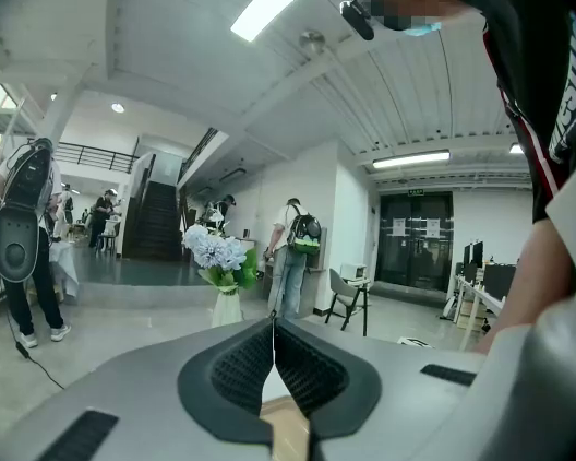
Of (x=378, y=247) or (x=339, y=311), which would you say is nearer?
(x=339, y=311)

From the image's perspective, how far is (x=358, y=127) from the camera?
7.649ft

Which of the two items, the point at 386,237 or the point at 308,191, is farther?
the point at 386,237

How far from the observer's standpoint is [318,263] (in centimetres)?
247.7

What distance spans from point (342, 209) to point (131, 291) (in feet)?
10.760

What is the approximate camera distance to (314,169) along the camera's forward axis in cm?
289.6

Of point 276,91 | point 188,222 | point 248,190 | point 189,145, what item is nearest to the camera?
point 276,91

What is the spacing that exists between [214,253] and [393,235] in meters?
4.999

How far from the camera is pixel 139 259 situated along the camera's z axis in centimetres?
283.4

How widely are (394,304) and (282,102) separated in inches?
172.39

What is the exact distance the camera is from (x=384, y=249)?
14.274 ft

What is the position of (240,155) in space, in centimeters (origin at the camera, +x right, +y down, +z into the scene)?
(-106.3, -172.9, 352.4)

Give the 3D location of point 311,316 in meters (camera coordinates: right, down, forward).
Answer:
(0.380, 1.324, 2.370)

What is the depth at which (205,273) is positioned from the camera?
1.047 feet

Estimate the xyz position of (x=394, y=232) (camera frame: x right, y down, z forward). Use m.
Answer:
(2.960, 0.023, 4.225)

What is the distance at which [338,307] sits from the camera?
2697mm

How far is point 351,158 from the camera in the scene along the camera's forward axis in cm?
304.3

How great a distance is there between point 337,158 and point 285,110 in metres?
1.130

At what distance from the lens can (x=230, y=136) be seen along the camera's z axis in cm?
247.6

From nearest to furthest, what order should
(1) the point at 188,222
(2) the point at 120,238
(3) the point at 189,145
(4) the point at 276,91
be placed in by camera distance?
(4) the point at 276,91 → (2) the point at 120,238 → (1) the point at 188,222 → (3) the point at 189,145

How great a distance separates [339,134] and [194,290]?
3379 mm

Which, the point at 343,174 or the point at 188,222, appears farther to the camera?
the point at 188,222

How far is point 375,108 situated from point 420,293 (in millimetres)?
4257
